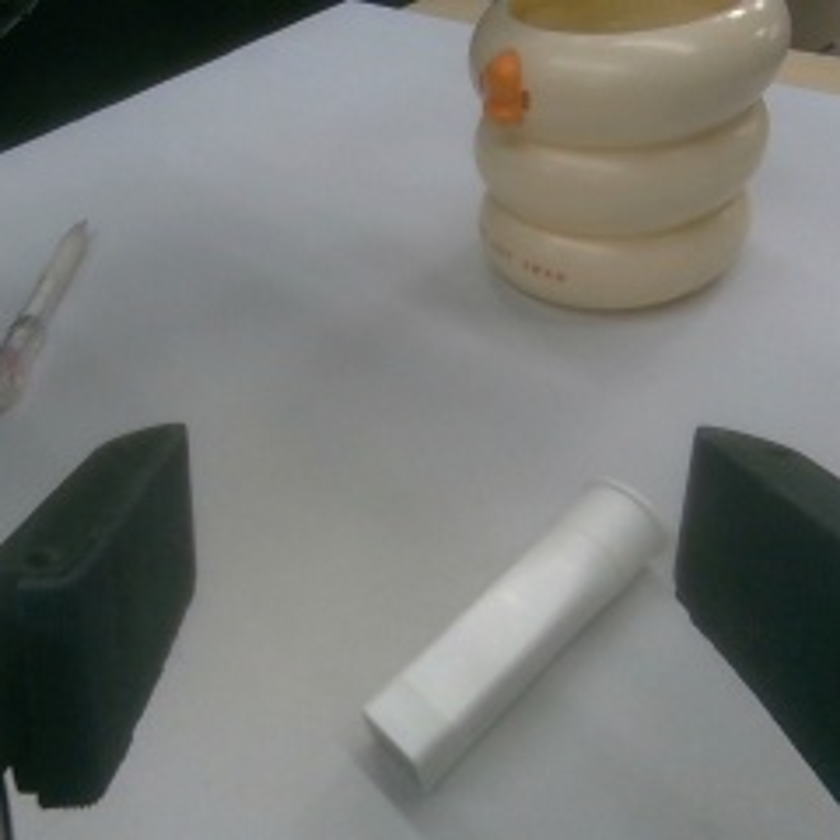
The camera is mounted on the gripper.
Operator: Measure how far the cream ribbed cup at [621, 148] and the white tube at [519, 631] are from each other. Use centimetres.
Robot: 15.5 cm
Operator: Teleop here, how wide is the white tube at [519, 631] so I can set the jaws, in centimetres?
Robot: 2.2 cm
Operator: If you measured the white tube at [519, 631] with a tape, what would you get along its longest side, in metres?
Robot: 0.088 m
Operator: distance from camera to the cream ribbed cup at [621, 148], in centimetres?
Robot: 23.9 cm
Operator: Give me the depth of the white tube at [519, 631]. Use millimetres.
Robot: 179 mm
